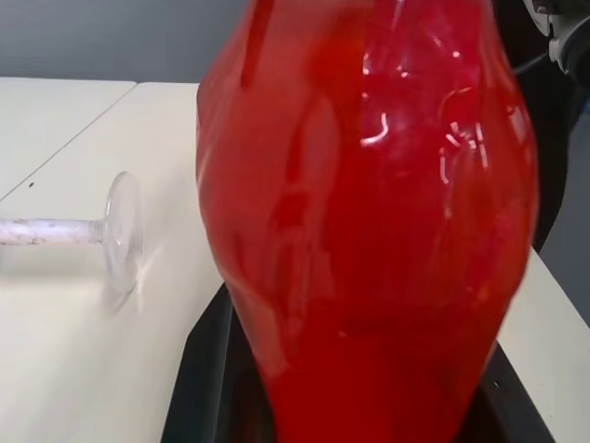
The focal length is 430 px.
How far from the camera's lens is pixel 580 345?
22.6 centimetres

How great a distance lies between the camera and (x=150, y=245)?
0.906ft

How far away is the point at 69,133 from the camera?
16.62 inches

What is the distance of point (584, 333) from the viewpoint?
233 mm

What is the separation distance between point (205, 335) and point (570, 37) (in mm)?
281

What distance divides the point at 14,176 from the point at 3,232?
150 mm

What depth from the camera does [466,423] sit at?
0.063 m

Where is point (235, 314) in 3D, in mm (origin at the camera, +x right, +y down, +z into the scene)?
(-9, 13, 61)

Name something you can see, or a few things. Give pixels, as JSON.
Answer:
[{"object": "wine glass", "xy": [43, 233]}]

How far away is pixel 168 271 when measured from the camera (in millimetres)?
259

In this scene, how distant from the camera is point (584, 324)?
238 mm

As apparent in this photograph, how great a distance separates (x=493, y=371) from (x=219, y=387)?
40 mm

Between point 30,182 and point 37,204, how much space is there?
0.140 ft

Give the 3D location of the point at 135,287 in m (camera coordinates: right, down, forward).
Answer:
(-0.094, 0.039, 0.246)

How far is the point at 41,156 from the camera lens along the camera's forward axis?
0.377 meters
